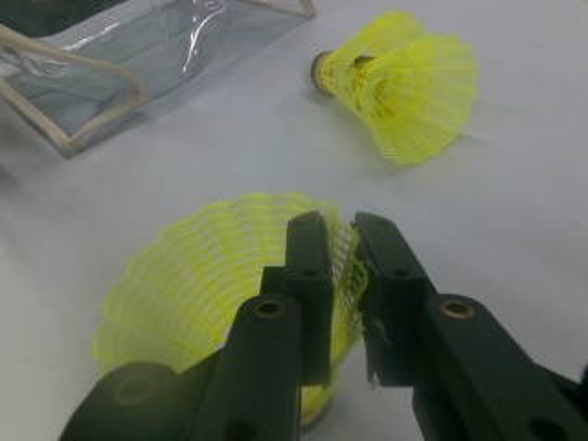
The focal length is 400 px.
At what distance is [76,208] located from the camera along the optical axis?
0.246 meters

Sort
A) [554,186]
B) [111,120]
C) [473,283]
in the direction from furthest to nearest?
[111,120]
[554,186]
[473,283]

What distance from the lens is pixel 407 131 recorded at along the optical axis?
227 millimetres

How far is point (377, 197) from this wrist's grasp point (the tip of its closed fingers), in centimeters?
10.0

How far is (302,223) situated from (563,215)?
0.451 ft

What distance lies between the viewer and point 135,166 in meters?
0.263

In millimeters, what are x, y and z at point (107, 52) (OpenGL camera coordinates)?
(-185, 167, -398)

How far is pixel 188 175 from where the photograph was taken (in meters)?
0.246

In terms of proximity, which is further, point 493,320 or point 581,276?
point 581,276

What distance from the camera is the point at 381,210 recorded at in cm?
19.9

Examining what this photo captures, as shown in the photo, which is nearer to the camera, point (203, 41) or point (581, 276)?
point (581, 276)

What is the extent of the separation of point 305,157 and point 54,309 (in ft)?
0.507

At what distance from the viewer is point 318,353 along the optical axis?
78 mm

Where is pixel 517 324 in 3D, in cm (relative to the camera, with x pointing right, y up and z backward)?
(8.5, -3.9, -14.9)

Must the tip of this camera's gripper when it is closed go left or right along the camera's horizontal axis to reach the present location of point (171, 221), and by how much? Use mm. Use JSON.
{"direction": "left", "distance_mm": 79}

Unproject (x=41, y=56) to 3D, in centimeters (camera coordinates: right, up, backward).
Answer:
(-14.1, 9.2, -22.4)

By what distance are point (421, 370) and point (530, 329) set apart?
97 mm

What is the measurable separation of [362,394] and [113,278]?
135 mm

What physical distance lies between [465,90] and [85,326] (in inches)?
8.82

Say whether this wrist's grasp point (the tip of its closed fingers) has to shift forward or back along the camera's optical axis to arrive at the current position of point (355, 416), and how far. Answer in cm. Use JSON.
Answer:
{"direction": "forward", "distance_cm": 2.7}

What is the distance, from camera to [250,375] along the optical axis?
0.057m

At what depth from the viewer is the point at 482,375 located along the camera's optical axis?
5.4 centimetres

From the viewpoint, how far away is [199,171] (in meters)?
0.247

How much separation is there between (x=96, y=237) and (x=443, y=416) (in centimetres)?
21.1

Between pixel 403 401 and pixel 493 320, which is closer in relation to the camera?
pixel 493 320

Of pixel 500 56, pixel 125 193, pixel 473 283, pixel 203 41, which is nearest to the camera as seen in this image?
pixel 473 283

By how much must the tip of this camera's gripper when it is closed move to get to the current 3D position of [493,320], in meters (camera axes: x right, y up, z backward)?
(0.023, -0.009, 0.045)
